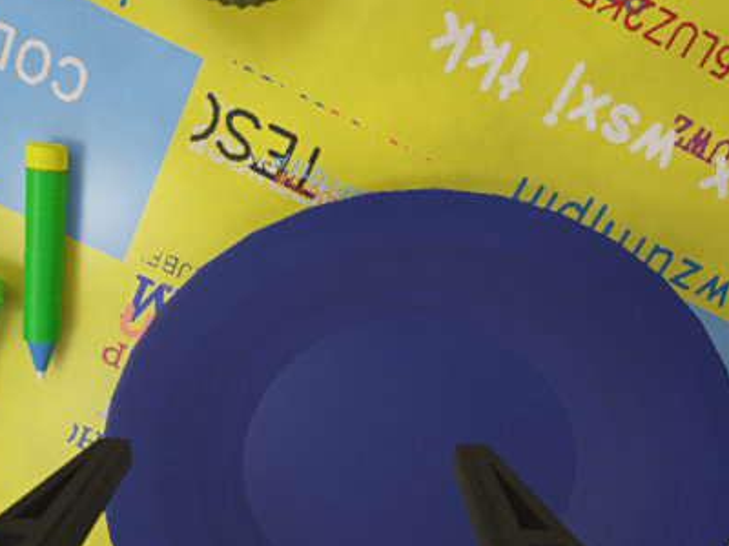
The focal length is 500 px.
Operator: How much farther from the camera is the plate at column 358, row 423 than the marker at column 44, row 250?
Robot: 29 millimeters.
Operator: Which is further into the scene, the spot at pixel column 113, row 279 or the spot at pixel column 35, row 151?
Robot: The spot at pixel column 113, row 279.
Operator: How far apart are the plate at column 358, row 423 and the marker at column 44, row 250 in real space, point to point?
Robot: 127 millimeters.
